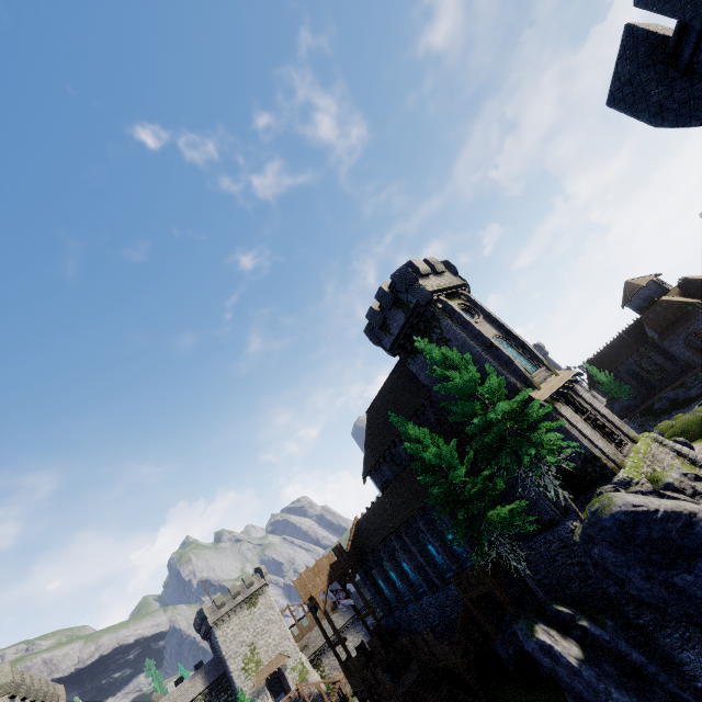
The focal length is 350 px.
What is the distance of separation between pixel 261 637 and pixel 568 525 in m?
57.1

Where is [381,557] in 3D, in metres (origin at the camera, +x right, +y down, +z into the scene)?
(3.07, 21.08, 35.78)

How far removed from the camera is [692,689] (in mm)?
16047

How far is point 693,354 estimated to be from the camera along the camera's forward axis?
4578 cm

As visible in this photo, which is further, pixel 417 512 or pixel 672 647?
pixel 417 512

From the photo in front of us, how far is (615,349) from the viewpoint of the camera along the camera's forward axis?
55250mm

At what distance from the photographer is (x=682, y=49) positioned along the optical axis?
6.28 metres

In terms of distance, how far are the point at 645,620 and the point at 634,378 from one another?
4788 cm

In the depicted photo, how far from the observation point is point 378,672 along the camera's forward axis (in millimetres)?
27188

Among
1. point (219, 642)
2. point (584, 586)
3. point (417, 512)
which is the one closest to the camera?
point (584, 586)

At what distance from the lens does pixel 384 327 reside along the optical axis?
102 ft

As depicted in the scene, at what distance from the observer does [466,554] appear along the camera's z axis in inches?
1069

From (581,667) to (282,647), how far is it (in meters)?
55.1

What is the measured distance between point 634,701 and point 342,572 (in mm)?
24323

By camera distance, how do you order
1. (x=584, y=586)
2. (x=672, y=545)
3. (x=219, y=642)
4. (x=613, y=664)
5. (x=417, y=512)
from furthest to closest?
(x=219, y=642) → (x=417, y=512) → (x=584, y=586) → (x=613, y=664) → (x=672, y=545)

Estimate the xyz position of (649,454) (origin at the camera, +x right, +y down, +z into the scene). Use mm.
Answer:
(19120, 6631, 22453)

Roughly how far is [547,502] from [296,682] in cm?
5599

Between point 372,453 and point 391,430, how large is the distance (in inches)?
186

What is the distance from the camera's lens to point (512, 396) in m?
24.4

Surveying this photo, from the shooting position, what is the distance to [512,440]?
18719mm

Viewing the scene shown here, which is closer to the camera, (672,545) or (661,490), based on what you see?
(672,545)

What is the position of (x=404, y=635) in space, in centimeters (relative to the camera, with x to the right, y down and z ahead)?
(521, 2788, 3438)

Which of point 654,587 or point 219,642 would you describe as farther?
point 219,642
